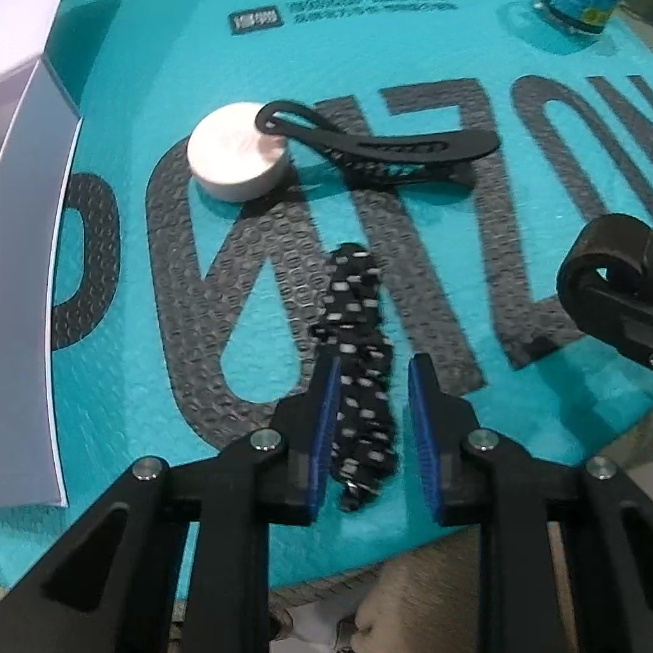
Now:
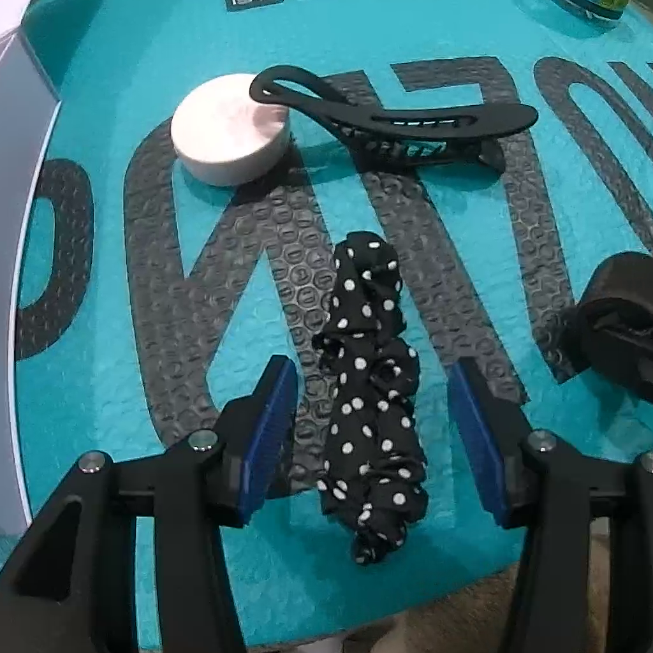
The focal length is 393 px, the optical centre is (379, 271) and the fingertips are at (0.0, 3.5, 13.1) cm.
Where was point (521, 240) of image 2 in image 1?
[487, 248]
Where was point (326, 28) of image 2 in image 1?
[322, 52]
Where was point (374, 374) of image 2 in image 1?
[358, 357]
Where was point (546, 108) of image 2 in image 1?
[520, 126]
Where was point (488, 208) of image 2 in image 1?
[459, 221]
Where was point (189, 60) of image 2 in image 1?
[197, 83]
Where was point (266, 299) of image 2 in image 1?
[270, 297]
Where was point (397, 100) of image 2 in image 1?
[383, 123]
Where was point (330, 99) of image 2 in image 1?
[322, 128]
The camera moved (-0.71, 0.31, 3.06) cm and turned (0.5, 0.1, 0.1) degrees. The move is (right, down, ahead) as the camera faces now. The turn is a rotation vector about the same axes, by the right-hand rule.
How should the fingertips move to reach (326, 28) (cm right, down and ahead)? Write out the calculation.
Same point in image 1: (322, 52)
Lens distortion: too large to triangulate
Estimated depth ≈ 21.2 cm
Right of the camera ≈ -3.3 cm
Down from the camera ≈ -15.3 cm
From the fingertips = (right, down, depth) - fingertips = (-3.3, -15.3, 21.2) - (0.0, 3.5, 13.1) = (-3.3, -18.8, 8.1) cm
Between the fingers? no
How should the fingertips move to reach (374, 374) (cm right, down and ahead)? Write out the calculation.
Same point in image 1: (358, 357)
Lens distortion: small
With the camera's turn undone = (358, 357) rotated by (-0.5, -0.1, -0.1) degrees = (357, 361)
Disparity in x = 357 - 374 = -17 px
Pixels from centre = 357 - 379 = -22 px
Depth = (focal length * move right - pixels from centre * move ahead) / disparity = (393 * (-0.71) - (-22) * 3.06) / (-17) = (-279.03 - (-67.32)) / (-17) = -211.71 / (-17) = 12.5 cm
Right of the camera = (x - centre x) * depth / focal length = (374 - 379) * 12.5 / 393 = -0.2 cm
Down from the camera = (y - centre y) * depth / focal length = (374 - 271) * 12.5 / 393 = 3.3 cm
From the fingertips = (right, down, depth) - fingertips = (-0.2, 3.3, 12.5) - (0.0, 3.5, 13.1) = (-0.2, -0.2, -0.6) cm
Between the fingers? yes
